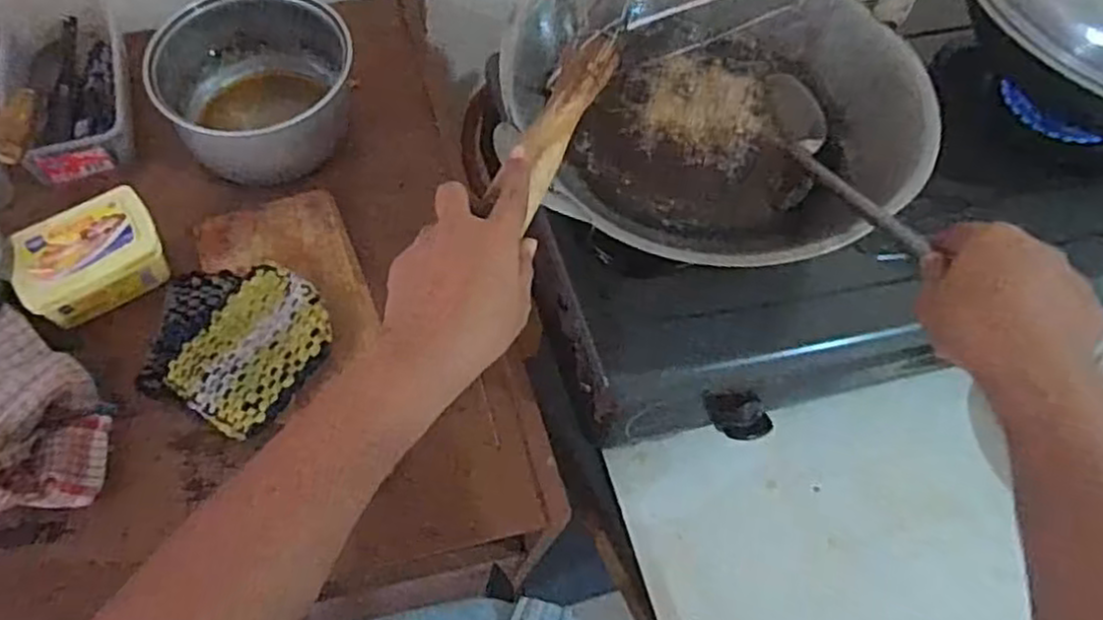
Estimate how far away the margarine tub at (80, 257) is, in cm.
69.6
